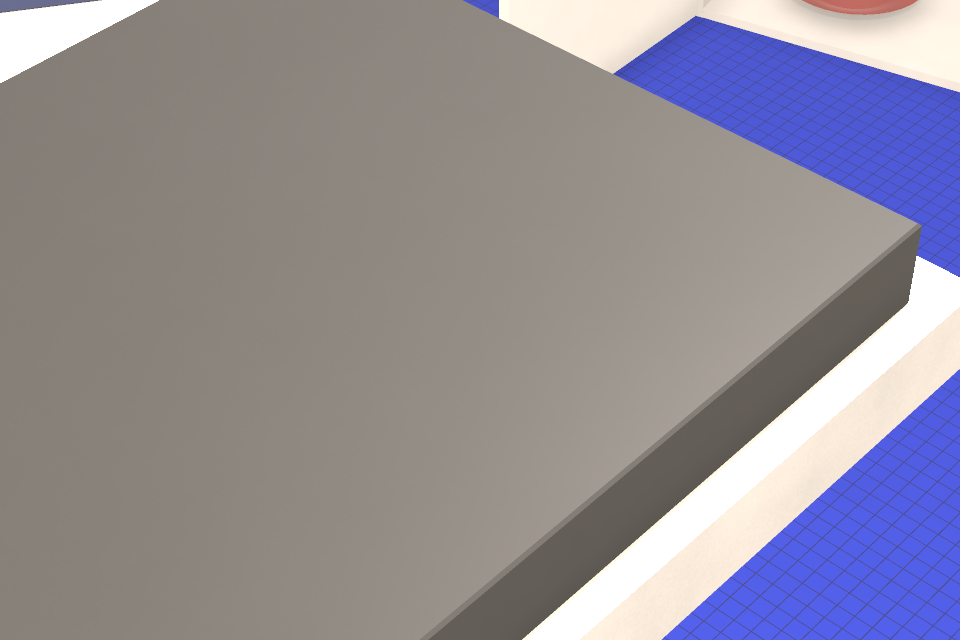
1. Taking depth into account, what's the distance between point [266, 208] and point [629, 157] (m)? Just the number.
0.091
2. Which of the two, point [517, 564] or point [266, 208], is further from the camera?
point [266, 208]
3. Depth estimate for point [77, 273], please. Give it in m. Just the number.
0.451
4. Depth-wise, which is further back, point [673, 412] or point [629, 157]?
point [629, 157]
5. which of point [573, 1] and point [109, 5] does the camera see from farther away
point [573, 1]
